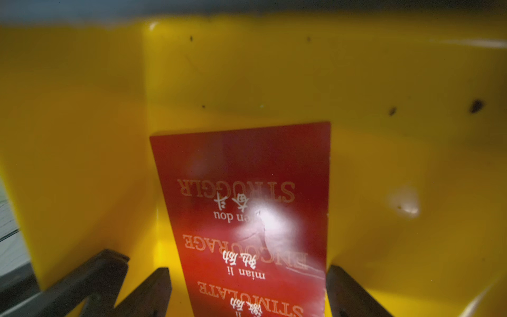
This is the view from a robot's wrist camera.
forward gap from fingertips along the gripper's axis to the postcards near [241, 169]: 0.5 inches
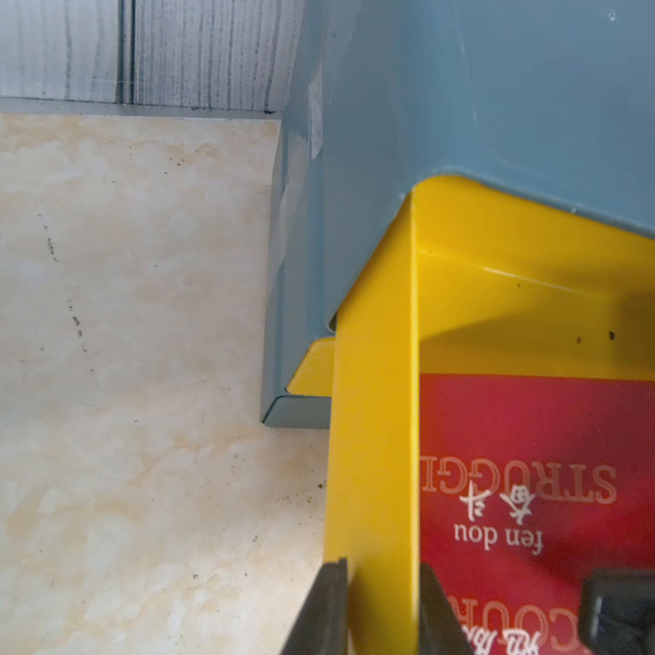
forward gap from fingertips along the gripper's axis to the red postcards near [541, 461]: 1.6 inches
